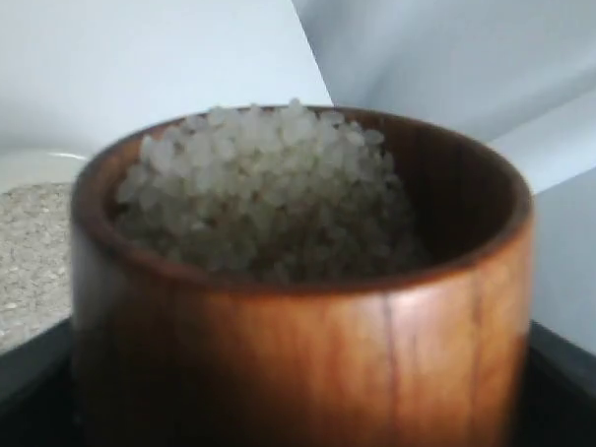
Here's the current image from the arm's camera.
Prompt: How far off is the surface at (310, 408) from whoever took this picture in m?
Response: 0.061 m.

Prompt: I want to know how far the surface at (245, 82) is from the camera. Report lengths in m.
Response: 0.438 m.

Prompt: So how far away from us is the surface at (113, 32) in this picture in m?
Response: 0.368 m.

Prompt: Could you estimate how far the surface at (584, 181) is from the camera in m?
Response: 0.448 m.

